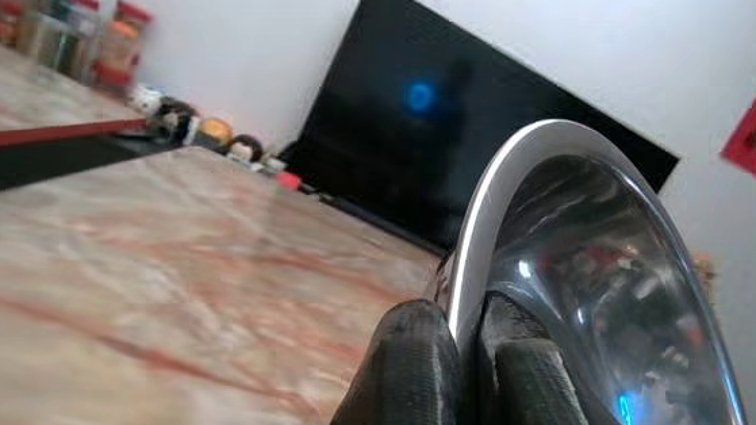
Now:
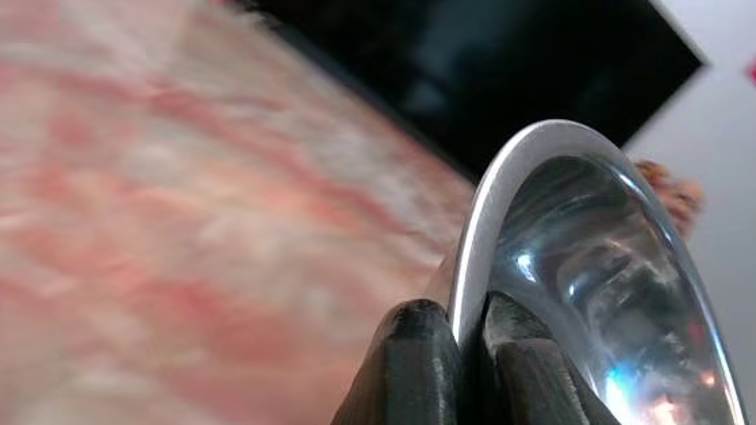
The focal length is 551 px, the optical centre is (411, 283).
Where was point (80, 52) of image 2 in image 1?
[242, 242]
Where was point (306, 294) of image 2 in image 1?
hidden
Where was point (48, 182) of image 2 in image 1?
[253, 306]
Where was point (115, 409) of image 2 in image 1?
[311, 391]
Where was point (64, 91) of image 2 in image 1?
[243, 264]
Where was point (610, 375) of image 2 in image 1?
hidden
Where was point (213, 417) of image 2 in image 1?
hidden
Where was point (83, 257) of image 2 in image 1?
[279, 336]
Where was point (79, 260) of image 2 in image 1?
[278, 337]
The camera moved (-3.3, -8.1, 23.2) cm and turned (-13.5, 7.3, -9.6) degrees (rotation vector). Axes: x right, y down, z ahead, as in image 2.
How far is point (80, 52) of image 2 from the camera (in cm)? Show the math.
Same point in image 1: (242, 242)
Lens distortion: small
Without the rotation = (242, 242) rotated by (13.5, -7.3, 9.6) degrees = (172, 64)
Disparity in x = 172 - 80 = 92 px
Pixels from centre = 172 - 411 = -239 px
Depth = (focal length · move right - pixels from centre · move ahead) / disparity = (551 · (-3.3) - (-239) · 23.2) / 92 = (-1818.3 - (-5544.8)) / 92 = 3726.5 / 92 = 40.5 cm
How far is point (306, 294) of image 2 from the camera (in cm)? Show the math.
Same point in image 1: hidden, so can't triangulate
Estimated depth ≈ 34.0 cm
